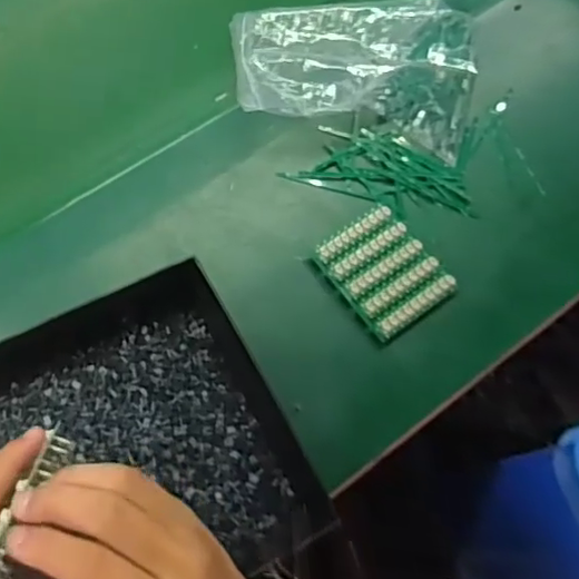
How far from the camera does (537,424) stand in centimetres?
90.4

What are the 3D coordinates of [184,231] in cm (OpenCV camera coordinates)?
(-9.1, -5.1, 52.9)

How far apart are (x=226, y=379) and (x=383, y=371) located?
4.97 inches

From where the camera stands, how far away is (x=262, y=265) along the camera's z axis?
0.526 m

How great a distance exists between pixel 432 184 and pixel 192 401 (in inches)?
11.34

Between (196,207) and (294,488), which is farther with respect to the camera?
(196,207)

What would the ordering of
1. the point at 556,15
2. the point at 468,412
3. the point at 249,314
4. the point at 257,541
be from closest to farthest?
the point at 257,541 → the point at 249,314 → the point at 556,15 → the point at 468,412

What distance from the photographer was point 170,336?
0.462 metres

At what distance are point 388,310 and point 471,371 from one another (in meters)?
0.070

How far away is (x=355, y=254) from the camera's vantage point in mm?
540

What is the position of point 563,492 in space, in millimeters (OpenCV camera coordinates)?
(211, 157, 625)

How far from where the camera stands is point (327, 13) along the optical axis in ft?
2.000

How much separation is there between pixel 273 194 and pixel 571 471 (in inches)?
12.73

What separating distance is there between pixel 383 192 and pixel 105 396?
0.298 m

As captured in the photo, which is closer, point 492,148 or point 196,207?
point 196,207

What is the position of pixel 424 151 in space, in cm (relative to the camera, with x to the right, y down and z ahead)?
(11.5, -12.8, 59.6)

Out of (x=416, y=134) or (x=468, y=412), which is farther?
(x=468, y=412)

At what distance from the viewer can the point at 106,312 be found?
1.491ft

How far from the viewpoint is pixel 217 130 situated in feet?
1.844

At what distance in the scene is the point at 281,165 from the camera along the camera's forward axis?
56.4 centimetres

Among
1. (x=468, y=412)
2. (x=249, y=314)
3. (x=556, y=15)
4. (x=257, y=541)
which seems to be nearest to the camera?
(x=257, y=541)

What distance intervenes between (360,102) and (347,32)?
0.095m

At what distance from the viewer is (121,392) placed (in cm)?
43.8
